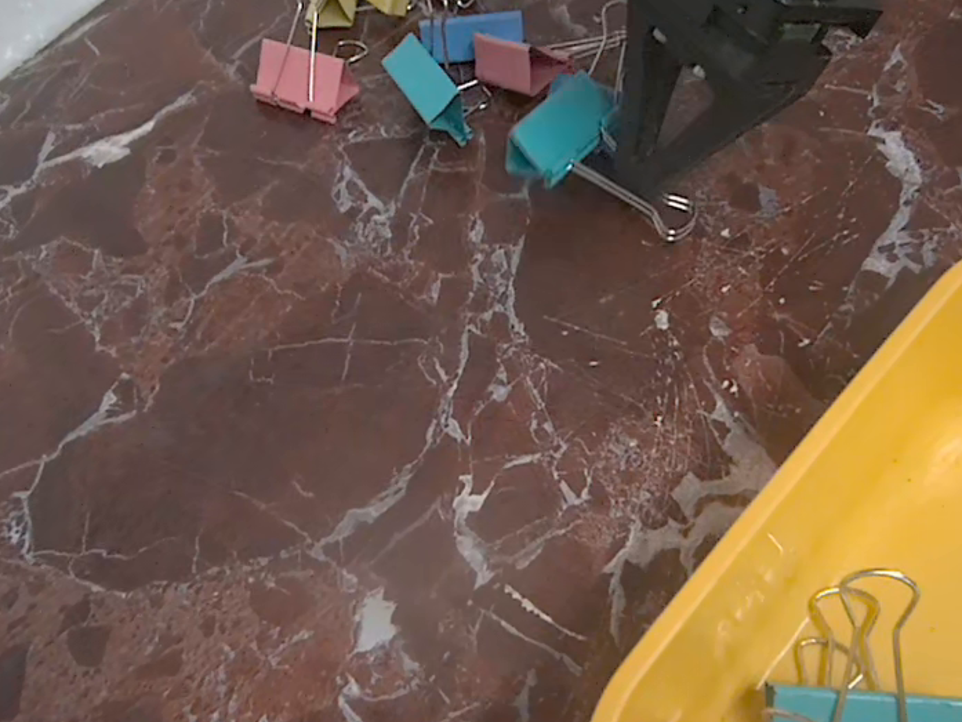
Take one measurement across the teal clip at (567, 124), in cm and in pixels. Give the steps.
Real size ≈ 4.8 cm
Edges: (524, 175), (601, 86)
Size in pixels = √((601 - 524)² + (175 - 86)²) = 118 px
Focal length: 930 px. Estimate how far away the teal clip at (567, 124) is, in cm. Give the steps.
Distance from the camera = focal length · real size / size in pixels = 930 · 4.8 / 118 = 37.8 cm
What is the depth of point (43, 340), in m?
0.399
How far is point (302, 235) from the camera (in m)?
0.417
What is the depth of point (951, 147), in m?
0.399
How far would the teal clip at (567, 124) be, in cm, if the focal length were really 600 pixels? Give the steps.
Distance from the camera = focal length · real size / size in pixels = 600 · 4.8 / 118 = 24.4 cm
